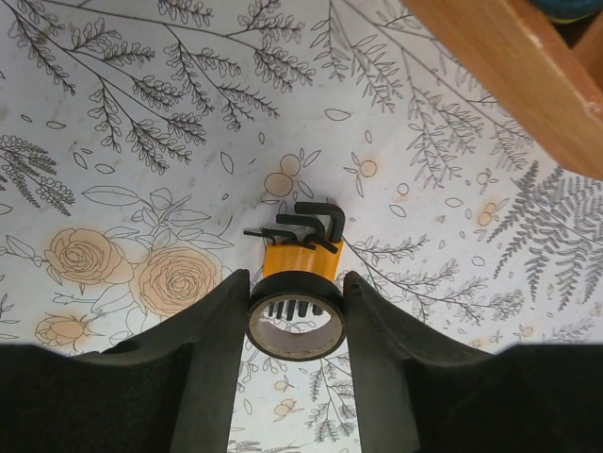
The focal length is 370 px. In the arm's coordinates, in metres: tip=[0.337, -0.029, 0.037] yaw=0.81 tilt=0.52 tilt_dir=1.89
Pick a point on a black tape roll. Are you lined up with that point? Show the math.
Black tape roll: at (292, 285)
Spot straight below the gripper: (294, 276)
Error right in the image ≈ -0.003 m
Error up in the image ≈ 0.004 m
Image right, in the arm's axes = (cos(yaw), sin(yaw)) = (cos(0.81), sin(0.81)) = (0.689, 0.724)
Image up, in the arm's axes = (-sin(yaw), cos(yaw)) = (-0.724, 0.689)
Move = error right * image right + error up * image up = -0.003 * (0.689, 0.724) + 0.004 * (-0.724, 0.689) = (-0.005, 0.001) m
Target = tip + move = (0.337, -0.029) + (-0.005, 0.001) = (0.332, -0.028) m
Distance to move = sqrt((-0.005)^2 + 0.001^2) = 0.005 m
Lined up (within 0.02 m)? 0.005 < 0.02, so yes
